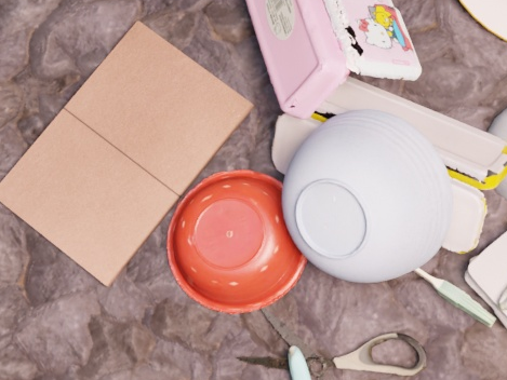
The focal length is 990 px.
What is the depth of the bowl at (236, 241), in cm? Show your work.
Endpoints: (236, 170), (236, 313)
Real span ≈ 12.7 cm
Apparent span = 313 - 170 = 143 px
Distance = focal length × real span / apparent span = 990 × 12.7 / 143 = 87.9 cm
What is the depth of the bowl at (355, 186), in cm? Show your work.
Endpoints: (366, 109), (366, 283)
Real span ≈ 14.3 cm
Apparent span = 283 - 109 = 174 px
Distance = focal length × real span / apparent span = 990 × 14.3 / 174 = 81.4 cm
